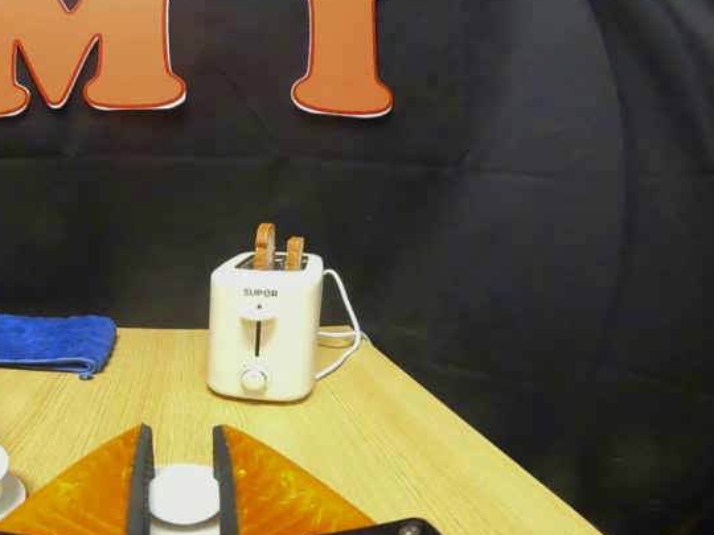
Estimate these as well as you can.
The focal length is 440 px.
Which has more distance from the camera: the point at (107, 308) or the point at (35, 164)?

point at (107, 308)

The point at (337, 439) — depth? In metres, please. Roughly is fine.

0.39

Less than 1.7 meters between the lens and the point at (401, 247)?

Yep

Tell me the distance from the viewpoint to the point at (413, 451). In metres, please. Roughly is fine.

0.37

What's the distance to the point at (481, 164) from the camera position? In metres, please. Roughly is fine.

0.65

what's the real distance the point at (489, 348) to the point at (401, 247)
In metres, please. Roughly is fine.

0.25

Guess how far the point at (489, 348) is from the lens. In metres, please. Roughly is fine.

0.69

